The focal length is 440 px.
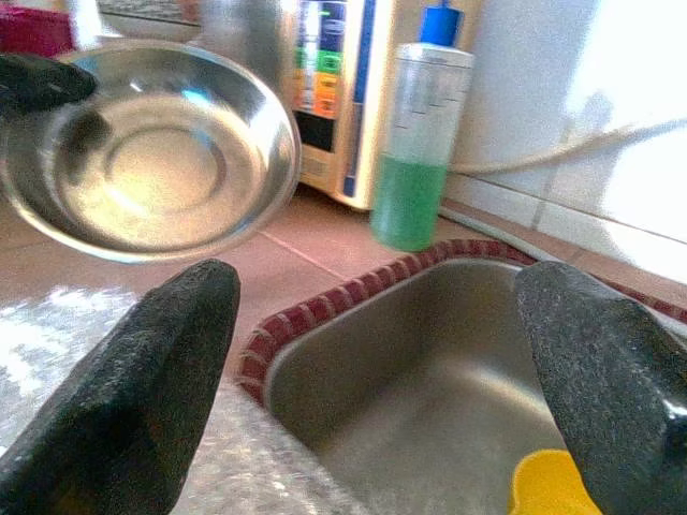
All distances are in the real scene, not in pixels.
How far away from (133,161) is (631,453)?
0.951 ft

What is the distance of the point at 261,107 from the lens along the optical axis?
0.946 ft

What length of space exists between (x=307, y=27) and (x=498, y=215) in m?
0.288

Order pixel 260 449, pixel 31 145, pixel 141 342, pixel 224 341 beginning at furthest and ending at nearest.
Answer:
pixel 31 145
pixel 260 449
pixel 224 341
pixel 141 342

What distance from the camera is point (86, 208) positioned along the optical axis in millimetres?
252

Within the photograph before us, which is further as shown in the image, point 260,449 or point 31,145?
point 31,145

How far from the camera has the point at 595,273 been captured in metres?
0.396

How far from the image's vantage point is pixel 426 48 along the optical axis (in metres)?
0.326

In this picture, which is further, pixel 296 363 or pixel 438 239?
pixel 438 239

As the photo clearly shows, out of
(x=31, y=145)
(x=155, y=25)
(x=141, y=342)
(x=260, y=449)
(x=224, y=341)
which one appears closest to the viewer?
(x=141, y=342)

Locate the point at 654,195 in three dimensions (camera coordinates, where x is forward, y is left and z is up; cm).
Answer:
(39.7, -28.9, 5.4)

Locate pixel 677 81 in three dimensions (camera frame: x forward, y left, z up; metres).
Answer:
(0.368, -0.287, 0.148)

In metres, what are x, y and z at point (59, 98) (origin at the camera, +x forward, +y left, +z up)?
(0.244, 0.162, 0.089)

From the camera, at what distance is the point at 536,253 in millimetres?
403

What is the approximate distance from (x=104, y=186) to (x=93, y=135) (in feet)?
0.120

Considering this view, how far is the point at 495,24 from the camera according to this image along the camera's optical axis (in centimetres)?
45.3

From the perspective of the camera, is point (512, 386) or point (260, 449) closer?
point (260, 449)

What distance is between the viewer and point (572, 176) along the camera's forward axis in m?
0.439

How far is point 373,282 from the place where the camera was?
342mm

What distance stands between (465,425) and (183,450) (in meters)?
0.383

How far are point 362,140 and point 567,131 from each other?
0.214 m

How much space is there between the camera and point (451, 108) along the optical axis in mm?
339

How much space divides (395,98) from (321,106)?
90 mm
